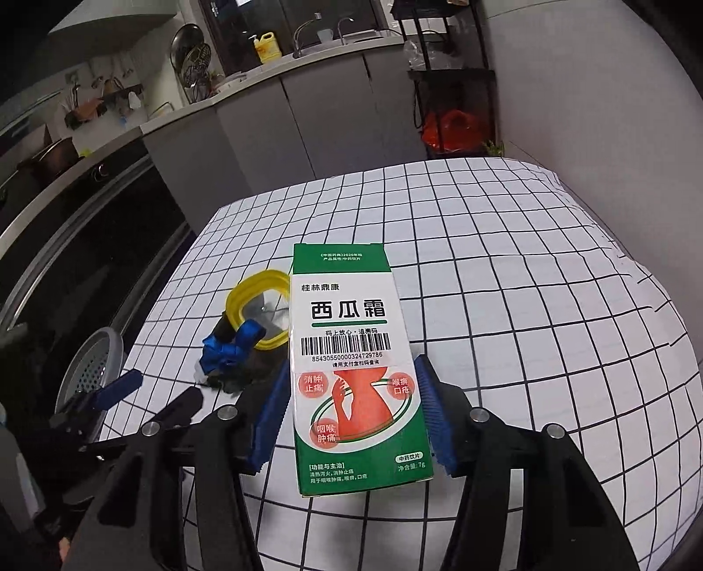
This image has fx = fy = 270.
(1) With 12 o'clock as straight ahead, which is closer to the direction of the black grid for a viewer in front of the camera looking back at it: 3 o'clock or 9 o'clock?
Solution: 9 o'clock
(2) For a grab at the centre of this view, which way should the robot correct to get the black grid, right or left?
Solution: right
